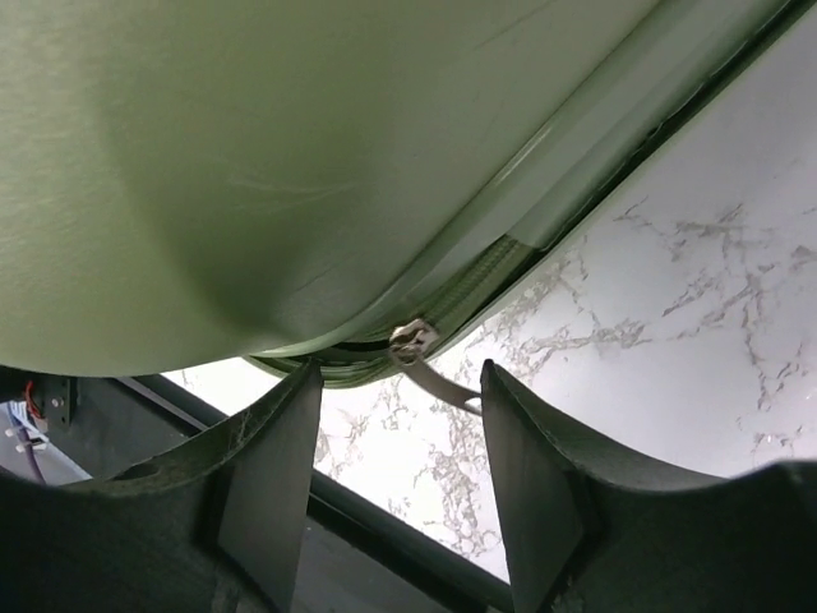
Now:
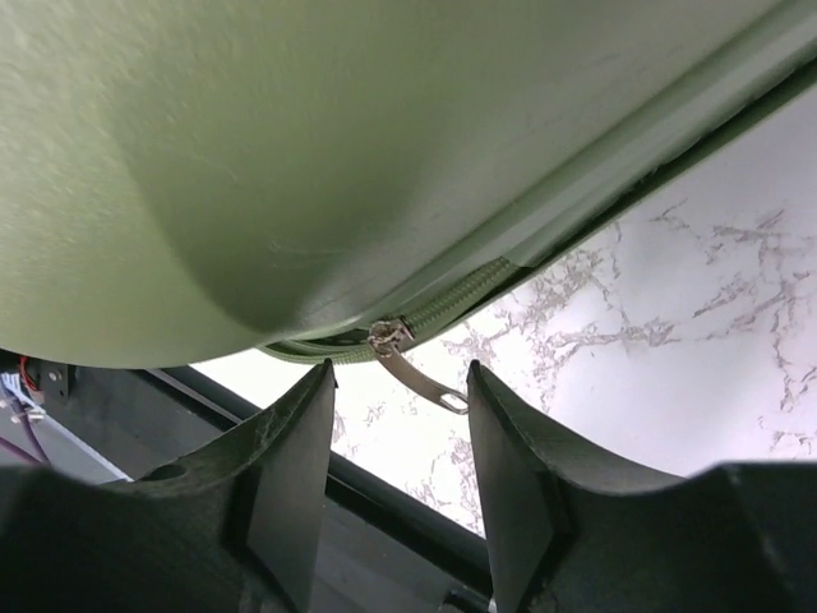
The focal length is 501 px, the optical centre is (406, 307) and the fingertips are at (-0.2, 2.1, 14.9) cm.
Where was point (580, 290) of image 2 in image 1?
[550, 294]
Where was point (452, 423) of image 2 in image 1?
[433, 436]
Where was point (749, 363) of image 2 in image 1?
[722, 361]
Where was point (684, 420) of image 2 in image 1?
[663, 424]
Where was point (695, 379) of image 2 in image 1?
[669, 381]
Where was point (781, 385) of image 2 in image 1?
[757, 383]
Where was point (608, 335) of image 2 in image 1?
[580, 338]
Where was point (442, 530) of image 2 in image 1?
[428, 553]
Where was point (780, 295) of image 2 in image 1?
[747, 289]
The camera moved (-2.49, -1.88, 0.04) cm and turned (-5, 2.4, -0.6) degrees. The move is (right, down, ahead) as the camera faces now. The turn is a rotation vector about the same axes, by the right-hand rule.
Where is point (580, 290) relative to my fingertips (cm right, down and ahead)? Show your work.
In image 1: (550, 294)
Lens distortion: small
Without the rotation = (550, 294) rotated by (5, -2.4, 0.6) degrees = (529, 252)
Disparity in x = 529 - 580 = -51 px
Pixels from centre = 529 - 406 = 123 px
Depth = (focal length * move right - pixels from centre * move ahead) / disparity = (501 * (-2.49) - 123 * 0.04) / (-51) = (-1247.49 - 4.92) / (-51) = -1252.41 / (-51) = 24.6 cm
Right of the camera = (x - centre x) * depth / focal length = (580 - 406) * 24.6 / 501 = 8.5 cm
Down from the camera = (y - centre y) * depth / focal length = (290 - 307) * 24.6 / 501 = -0.8 cm
From the fingertips = (right, down, depth) - fingertips = (8.5, -0.8, 24.6) - (-0.2, 2.1, 14.9) = (8.7, -2.9, 9.7) cm
Between the fingers? no
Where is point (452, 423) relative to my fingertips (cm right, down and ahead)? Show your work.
In image 1: (433, 436)
Lens distortion: small
Without the rotation = (433, 436) rotated by (5, -2.4, 0.6) degrees = (411, 390)
Disparity in x = 411 - 452 = -41 px
Pixels from centre = 411 - 406 = 5 px
Depth = (focal length * move right - pixels from centre * move ahead) / disparity = (501 * (-2.49) - 5 * 0.04) / (-41) = (-1247.49 - 0.2) / (-41) = -1247.69 / (-41) = 30.4 cm
Right of the camera = (x - centre x) * depth / focal length = (452 - 406) * 30.4 / 501 = 2.8 cm
Down from the camera = (y - centre y) * depth / focal length = (423 - 307) * 30.4 / 501 = 7.0 cm
From the fingertips = (right, down, depth) - fingertips = (2.8, 7.0, 30.4) - (-0.2, 2.1, 14.9) = (3.0, 4.9, 15.5) cm
Between the fingers? no
